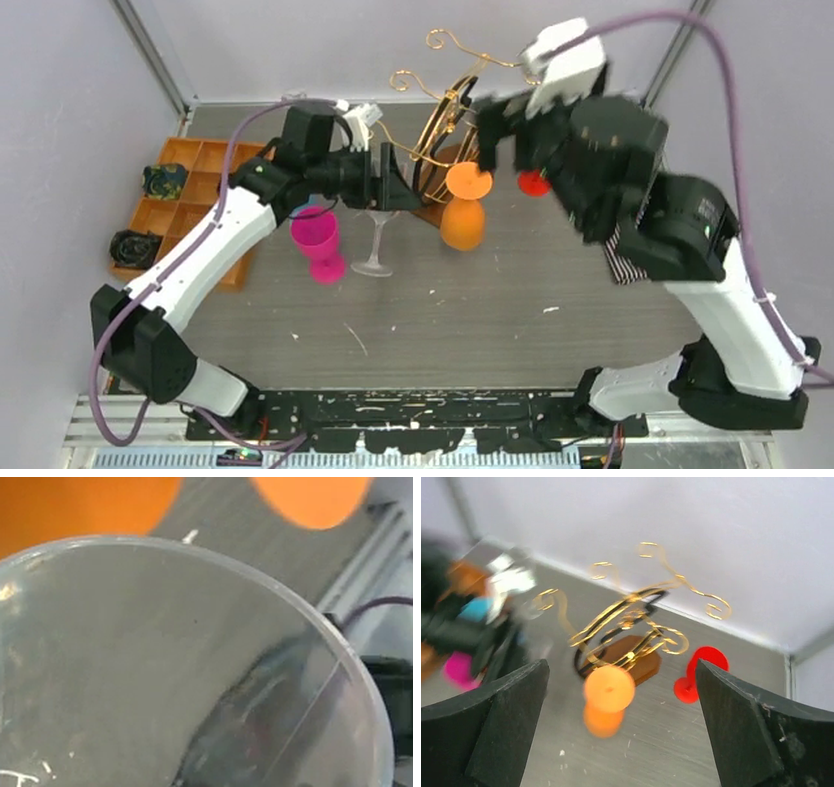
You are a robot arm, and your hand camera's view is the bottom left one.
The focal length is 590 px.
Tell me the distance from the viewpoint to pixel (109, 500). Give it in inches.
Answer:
About 8.8 inches
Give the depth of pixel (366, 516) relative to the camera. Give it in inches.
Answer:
About 29.1 inches
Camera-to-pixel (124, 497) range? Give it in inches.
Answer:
About 8.8 inches
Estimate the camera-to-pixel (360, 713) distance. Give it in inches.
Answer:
About 3.9 inches
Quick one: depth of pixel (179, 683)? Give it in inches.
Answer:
About 5.1 inches
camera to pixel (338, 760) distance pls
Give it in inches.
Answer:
About 4.0 inches
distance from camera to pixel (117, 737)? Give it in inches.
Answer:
About 5.4 inches
